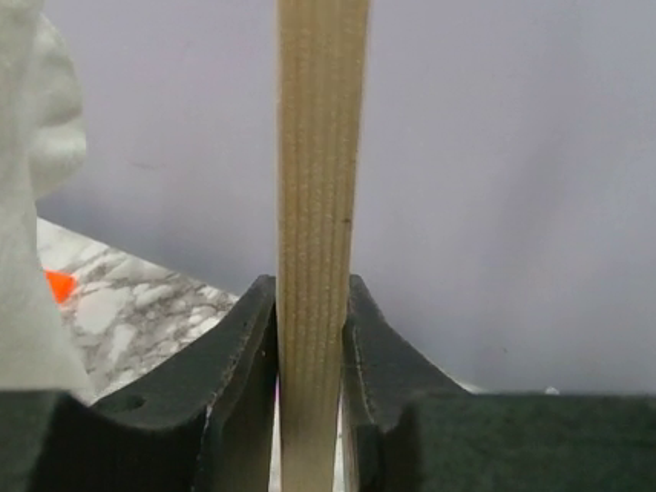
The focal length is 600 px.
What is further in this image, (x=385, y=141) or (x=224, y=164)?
(x=224, y=164)

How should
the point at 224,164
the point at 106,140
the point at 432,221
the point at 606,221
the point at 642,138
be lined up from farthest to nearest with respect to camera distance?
the point at 106,140 > the point at 224,164 > the point at 432,221 > the point at 606,221 > the point at 642,138

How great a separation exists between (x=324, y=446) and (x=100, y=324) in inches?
16.61

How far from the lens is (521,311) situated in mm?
486

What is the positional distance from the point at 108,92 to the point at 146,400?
0.52 meters

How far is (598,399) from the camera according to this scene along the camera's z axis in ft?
0.11

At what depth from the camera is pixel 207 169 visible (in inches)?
21.00

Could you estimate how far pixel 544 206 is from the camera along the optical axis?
0.43m

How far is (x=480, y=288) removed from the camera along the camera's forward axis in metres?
0.49

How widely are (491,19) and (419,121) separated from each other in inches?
3.47

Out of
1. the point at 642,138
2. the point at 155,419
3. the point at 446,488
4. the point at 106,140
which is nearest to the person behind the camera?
the point at 446,488

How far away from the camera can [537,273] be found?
46.1 cm

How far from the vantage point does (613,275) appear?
43.6cm

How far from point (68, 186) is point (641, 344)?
21.65 inches

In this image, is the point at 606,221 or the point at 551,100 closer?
the point at 551,100

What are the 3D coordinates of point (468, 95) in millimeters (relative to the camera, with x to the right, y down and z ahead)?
(97, -103, 407)

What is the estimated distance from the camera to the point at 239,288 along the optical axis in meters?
0.59

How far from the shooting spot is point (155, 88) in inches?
20.09

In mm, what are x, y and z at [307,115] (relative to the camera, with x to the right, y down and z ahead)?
(-3, -17, 80)

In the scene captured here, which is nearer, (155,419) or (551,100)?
(155,419)

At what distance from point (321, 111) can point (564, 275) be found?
41.5 cm

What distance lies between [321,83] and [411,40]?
350 mm

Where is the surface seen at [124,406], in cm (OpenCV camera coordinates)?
(-2.4, 1.9, 7.2)
